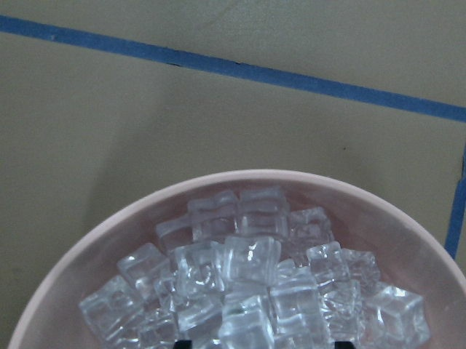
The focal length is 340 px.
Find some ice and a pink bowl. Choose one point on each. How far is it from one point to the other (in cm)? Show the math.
Ice: pixel (251, 258), depth ≈ 16.5 cm
Pink bowl: pixel (413, 261), depth ≈ 15.3 cm
Difference in the image plane ≈ 7.3 cm
Depth difference = 16.5 - 15.3 = 1.2 cm
Distance = √(difference in the image plane² + depth difference²) = √(7.3² + 1.2²) = 7.4 cm
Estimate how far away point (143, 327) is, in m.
0.176
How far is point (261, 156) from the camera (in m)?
0.226
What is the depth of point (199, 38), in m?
0.219
